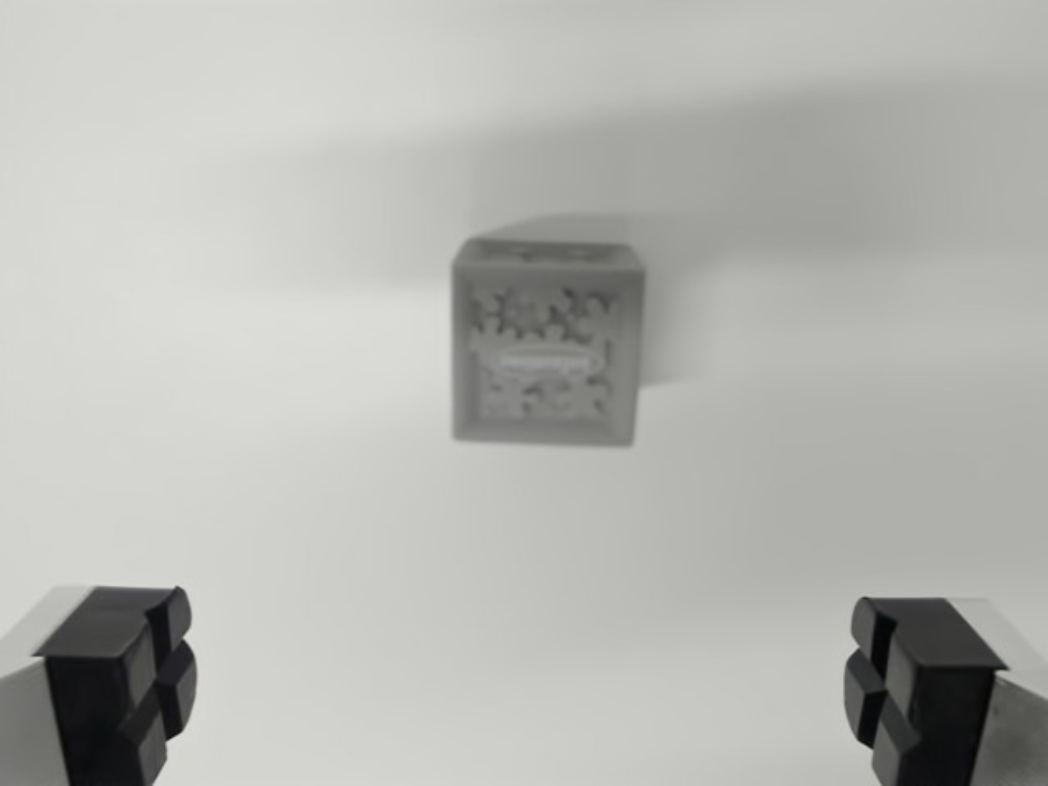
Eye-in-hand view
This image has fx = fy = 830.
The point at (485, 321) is 4.9 cm above the tabletop.
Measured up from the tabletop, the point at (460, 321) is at 5.1 cm.
